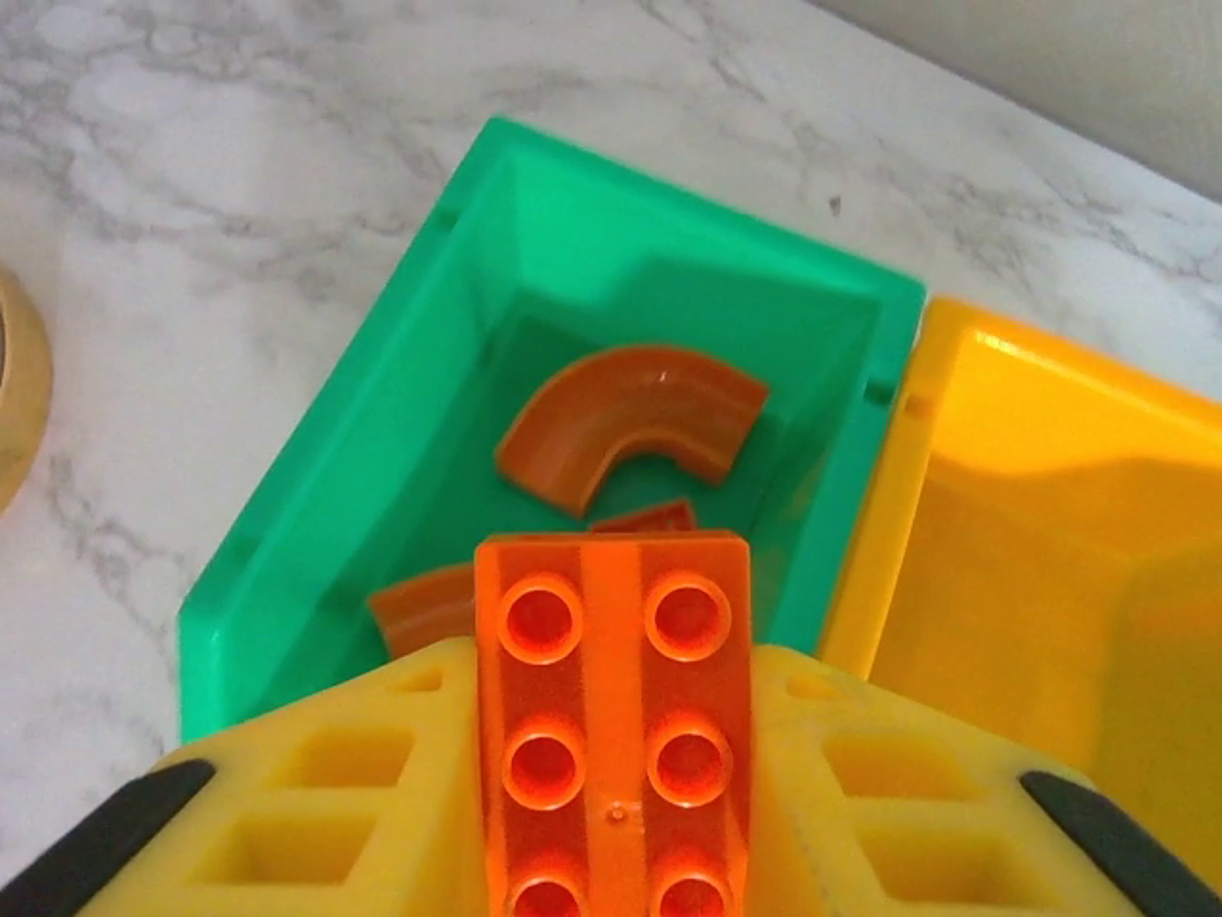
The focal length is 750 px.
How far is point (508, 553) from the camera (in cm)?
8.0
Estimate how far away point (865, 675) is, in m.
0.15
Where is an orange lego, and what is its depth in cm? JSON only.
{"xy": [625, 402], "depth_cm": 23.7}
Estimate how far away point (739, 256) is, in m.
0.19
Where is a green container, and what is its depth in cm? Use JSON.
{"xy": [554, 256], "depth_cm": 22.3}
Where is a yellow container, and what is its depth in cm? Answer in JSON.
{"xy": [1033, 577], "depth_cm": 24.0}
